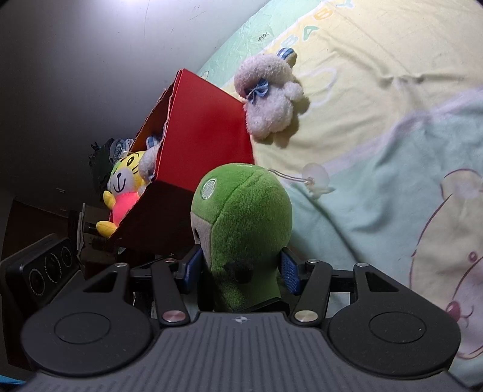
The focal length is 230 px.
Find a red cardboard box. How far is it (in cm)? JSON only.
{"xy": [207, 135], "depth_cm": 25.7}
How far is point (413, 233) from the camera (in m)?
0.128
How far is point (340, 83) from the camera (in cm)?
21.5
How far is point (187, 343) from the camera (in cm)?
4.6
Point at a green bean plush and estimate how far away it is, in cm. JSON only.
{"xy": [240, 207], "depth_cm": 12.2}
